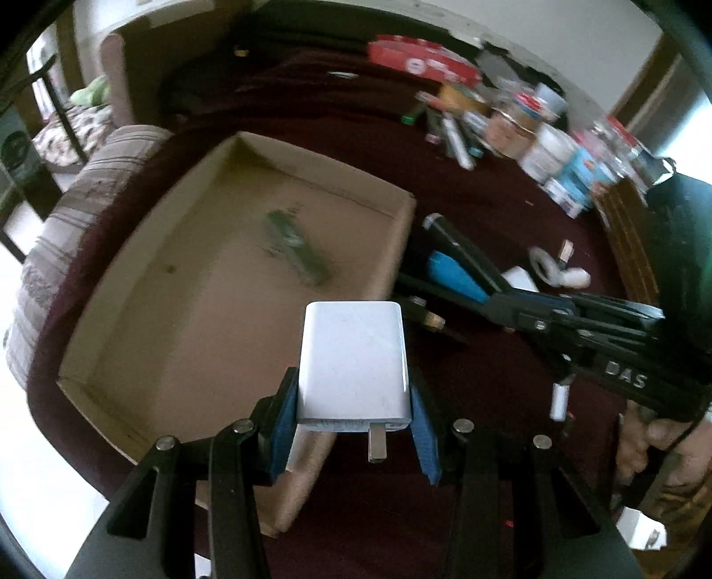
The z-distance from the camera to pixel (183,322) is 8 in.
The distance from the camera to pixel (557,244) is 14 in.
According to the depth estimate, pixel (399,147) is 14 in from the camera.
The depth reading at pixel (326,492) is 7 in.
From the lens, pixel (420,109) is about 15 in away.
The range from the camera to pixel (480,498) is 2 in.
